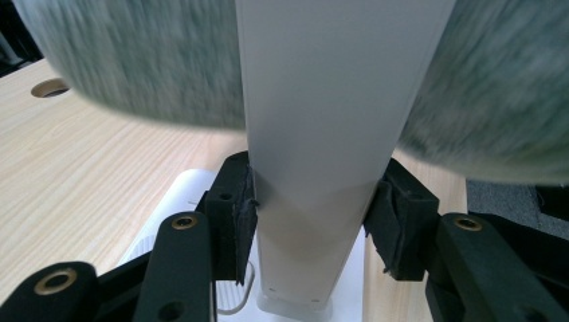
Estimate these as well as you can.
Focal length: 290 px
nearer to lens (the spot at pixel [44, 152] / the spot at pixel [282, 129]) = The spot at pixel [282, 129].
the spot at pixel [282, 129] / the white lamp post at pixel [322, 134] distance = 1.1 cm.
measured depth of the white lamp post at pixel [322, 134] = 7.6 cm.
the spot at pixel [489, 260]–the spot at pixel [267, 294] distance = 15.0 cm.
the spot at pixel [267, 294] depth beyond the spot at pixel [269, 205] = 8.2 cm.
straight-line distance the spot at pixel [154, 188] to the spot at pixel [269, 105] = 23.7 cm.
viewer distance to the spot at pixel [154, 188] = 27.3 cm.
